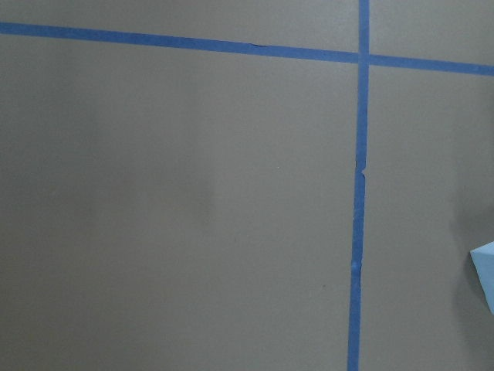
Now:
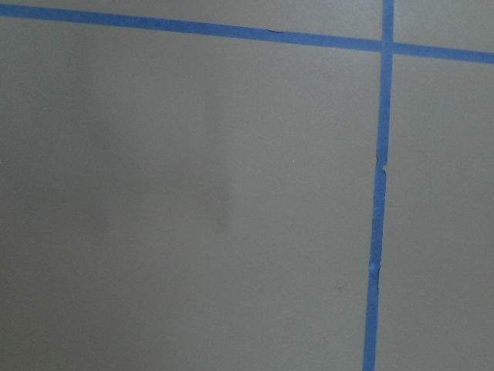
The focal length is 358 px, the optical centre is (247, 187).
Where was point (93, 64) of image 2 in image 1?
[86, 78]
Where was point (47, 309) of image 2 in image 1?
[45, 313]
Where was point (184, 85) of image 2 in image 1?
[173, 97]
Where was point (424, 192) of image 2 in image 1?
[401, 193]
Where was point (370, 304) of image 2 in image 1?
[353, 301]
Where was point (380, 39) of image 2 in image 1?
[357, 51]
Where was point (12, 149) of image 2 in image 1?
[9, 160]
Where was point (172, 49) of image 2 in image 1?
[161, 63]
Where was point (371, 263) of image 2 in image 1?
[353, 261]
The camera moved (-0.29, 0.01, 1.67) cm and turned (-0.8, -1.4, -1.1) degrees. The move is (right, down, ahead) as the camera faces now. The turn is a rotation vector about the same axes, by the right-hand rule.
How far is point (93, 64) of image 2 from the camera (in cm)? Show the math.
In image 1: (86, 78)
Lens distortion: small
With the camera's turn undone = (86, 78) rotated by (0.8, 1.4, 1.1) degrees = (98, 71)
Shift in y = 71 - 64 = 7 px, too small to triangulate
Estimated depth ≈ 28.5 cm
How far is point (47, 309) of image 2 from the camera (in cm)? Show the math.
In image 1: (45, 313)
Lens distortion: small
With the camera's turn undone = (45, 313) rotated by (0.8, 1.4, 1.1) degrees = (55, 302)
Shift in x = 55 - 47 = 8 px, too small to triangulate
Estimated depth ≈ 27.2 cm
